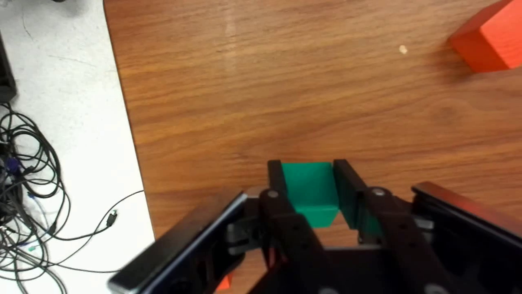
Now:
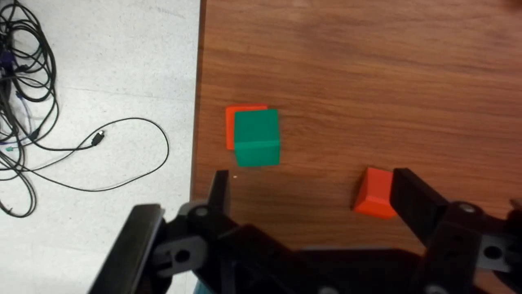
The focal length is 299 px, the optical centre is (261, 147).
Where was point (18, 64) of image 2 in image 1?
[25, 166]
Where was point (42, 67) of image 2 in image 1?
[46, 164]
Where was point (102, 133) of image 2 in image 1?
[114, 213]
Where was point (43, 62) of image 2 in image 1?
[46, 160]
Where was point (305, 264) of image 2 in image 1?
on the gripper
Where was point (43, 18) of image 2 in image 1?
[39, 119]
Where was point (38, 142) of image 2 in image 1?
[57, 235]
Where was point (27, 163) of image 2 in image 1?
[51, 258]
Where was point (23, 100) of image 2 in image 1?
[35, 199]
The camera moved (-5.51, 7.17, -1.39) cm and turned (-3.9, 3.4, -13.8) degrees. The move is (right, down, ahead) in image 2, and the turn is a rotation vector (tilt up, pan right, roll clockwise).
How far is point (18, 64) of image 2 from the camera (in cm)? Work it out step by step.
In image 1: (25, 166)
Lens distortion: small
Corrected for the turn = (25, 166) rotated by (3.9, -3.4, 13.8) degrees = (-1, 84)
Disparity in y = 84 - 64 = 20 px
Pixels from centre = 84 - 147 = -63 px
Depth = (focal length * move down - pixels from centre * move ahead) / disparity = (299 * 7.17 - (-63) * (-1.39)) / 20 = (2143.83 - 87.57) / 20 = 2056.26 / 20 = 102.8 cm
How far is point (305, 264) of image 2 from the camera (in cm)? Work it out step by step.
In image 1: it moves with the camera, so can't triangulate
Estimated depth: about 7.8 cm
